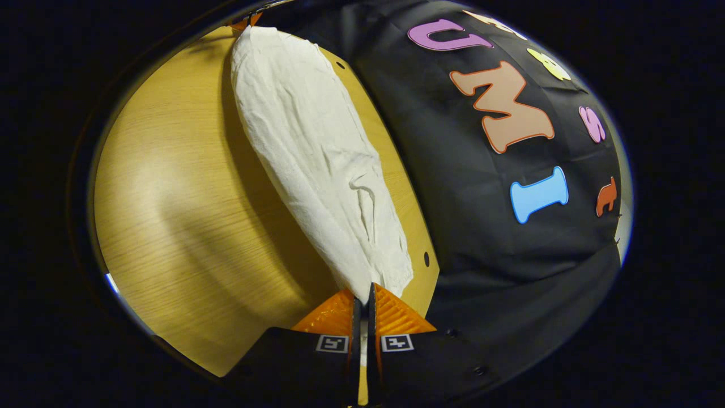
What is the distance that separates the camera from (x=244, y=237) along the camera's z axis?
13.0 centimetres

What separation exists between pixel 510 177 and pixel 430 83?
0.46 metres

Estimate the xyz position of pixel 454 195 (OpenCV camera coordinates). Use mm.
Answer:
(330, -55, 599)

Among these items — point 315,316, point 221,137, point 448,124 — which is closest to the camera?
point 315,316

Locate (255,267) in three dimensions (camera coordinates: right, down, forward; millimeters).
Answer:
(-94, 58, 129)

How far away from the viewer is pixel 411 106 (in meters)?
0.55

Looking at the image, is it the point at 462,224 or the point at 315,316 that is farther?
the point at 462,224

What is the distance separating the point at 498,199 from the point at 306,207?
25.36 inches

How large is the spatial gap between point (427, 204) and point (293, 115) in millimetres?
617

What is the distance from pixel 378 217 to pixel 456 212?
0.41 meters

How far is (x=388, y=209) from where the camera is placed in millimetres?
396

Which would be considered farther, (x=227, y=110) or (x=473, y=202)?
(x=473, y=202)

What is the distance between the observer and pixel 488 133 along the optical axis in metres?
0.45

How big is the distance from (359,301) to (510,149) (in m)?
0.67

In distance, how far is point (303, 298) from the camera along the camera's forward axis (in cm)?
15.6

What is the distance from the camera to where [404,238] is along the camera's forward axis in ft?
1.39

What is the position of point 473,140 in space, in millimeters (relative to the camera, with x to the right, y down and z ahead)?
(369, -259, 491)

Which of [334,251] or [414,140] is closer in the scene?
[334,251]

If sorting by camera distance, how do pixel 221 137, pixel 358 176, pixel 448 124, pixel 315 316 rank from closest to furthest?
1. pixel 315 316
2. pixel 221 137
3. pixel 358 176
4. pixel 448 124

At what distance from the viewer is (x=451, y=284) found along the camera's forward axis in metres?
0.70

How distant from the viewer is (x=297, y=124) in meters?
0.18

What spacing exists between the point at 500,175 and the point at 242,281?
70.4 cm

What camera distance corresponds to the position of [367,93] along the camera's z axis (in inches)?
24.96
